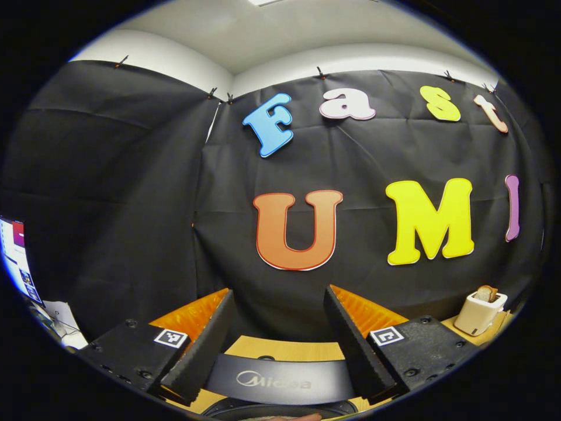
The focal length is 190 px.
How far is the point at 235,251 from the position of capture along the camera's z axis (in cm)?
62.8

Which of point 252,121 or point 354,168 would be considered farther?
point 252,121

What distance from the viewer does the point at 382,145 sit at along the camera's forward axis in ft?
1.716

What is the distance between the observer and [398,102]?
496 mm

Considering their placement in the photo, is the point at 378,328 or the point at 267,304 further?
the point at 267,304

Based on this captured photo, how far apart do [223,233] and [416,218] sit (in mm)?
656

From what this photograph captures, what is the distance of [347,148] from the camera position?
58.5cm

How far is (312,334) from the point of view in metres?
0.494

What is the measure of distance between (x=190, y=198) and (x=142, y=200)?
21.4cm

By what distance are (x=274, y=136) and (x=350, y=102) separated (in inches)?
14.35

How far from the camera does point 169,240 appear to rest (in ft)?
2.003

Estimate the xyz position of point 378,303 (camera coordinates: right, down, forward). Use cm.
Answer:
(30.2, 32.2, 44.5)

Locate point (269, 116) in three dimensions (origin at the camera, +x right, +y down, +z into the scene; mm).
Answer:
(-50, -486, 742)

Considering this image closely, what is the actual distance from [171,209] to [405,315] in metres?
0.947

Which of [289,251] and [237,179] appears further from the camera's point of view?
[237,179]

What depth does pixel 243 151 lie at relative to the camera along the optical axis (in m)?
0.766

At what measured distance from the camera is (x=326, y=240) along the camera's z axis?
54.8 cm

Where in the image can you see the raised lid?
(279,379)
